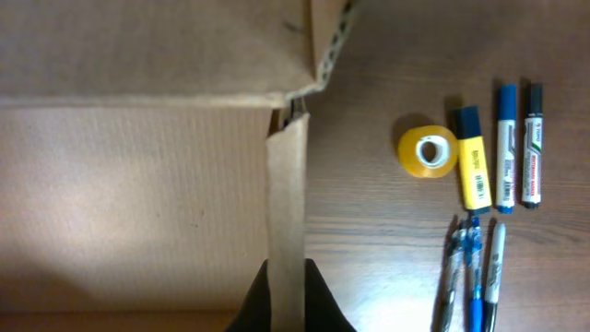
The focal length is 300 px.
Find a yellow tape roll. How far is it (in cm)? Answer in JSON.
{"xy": [422, 167], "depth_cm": 29.7}
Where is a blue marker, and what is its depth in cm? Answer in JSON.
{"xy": [507, 112], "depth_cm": 31.8}
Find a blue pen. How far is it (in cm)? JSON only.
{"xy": [474, 245], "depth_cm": 32.0}
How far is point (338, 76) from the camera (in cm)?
29.9
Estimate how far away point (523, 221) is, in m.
0.34
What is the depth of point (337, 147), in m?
0.30
